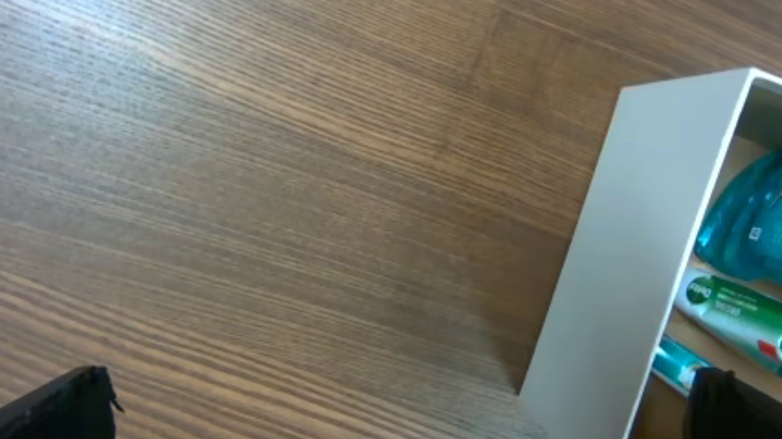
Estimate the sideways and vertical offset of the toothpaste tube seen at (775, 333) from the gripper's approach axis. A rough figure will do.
right 0.16 meters, then down 0.10 meters
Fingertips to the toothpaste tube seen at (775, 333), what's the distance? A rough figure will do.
roughly 0.23 meters
